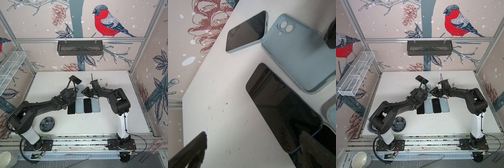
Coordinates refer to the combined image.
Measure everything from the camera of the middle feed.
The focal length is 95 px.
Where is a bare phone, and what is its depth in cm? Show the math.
Pixel: (283, 107)
Endpoints: (266, 122), (293, 92)
Span in pixels = sqrt((293 - 266)**2 + (122 - 92)**2) = 40 px
Real span ~ 7.0 cm
Distance from the camera = focal length * real span / span in pixels = 95 * 7.0 / 40 = 16.6 cm
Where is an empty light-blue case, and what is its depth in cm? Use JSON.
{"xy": [308, 53], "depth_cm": 15.7}
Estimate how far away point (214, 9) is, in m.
0.337
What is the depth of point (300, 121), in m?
0.140
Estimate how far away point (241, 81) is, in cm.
24.9
